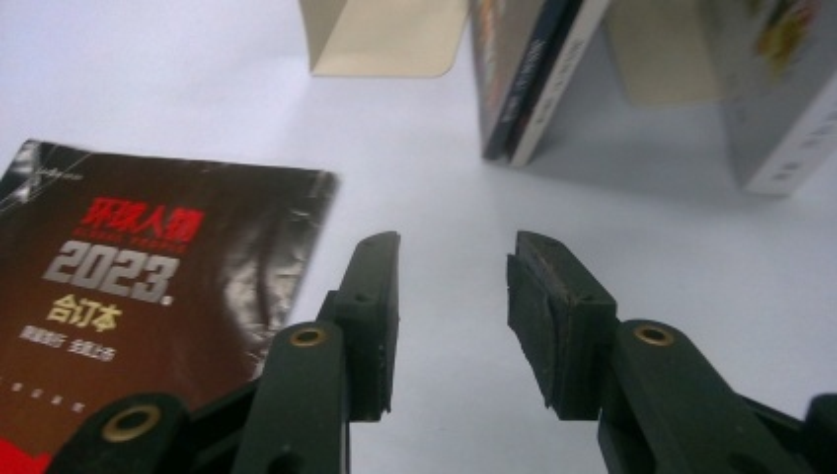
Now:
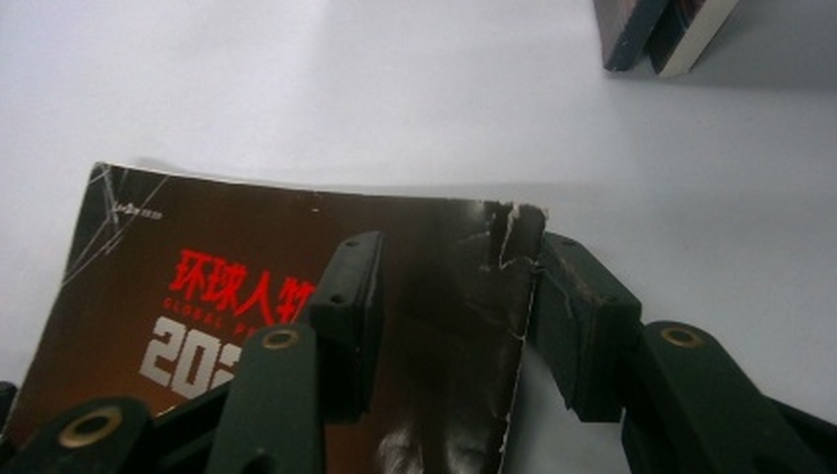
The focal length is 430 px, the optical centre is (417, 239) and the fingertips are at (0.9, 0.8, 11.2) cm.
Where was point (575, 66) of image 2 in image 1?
[465, 153]
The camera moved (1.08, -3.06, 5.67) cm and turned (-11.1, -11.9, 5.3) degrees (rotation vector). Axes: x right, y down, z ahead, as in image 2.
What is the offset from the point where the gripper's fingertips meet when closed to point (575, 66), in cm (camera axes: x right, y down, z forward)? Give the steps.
Same point in image 1: (465, 153)
Lens distortion: small
Without the rotation = (465, 153) rotated by (11.1, 11.9, -5.3) degrees = (552, 46)
Disparity in x = 552 − 575 = -23 px
Pixels from centre = 552 − 417 = 135 px
Depth = (focal length × move right − pixels from centre × move ahead) / disparity = (430 × 1.08 − 135 × 5.67) / (-23) = (464.4 − 765.45) / (-23) = -301.05 / (-23) = 13.1 cm
Right of the camera = (x − centre x) × depth / focal length = (575 − 417) × 13.1 / 430 = 4.8 cm
Down from the camera = (y − centre y) × depth / focal length = (66 − 239) × 13.1 / 430 = -5.3 cm
From the fingertips = (right, down, depth) − fingertips = (4.8, -5.3, 13.1) − (0.9, 0.8, 11.2) = (3.9, -6.1, 1.9) cm
Between the fingers? no
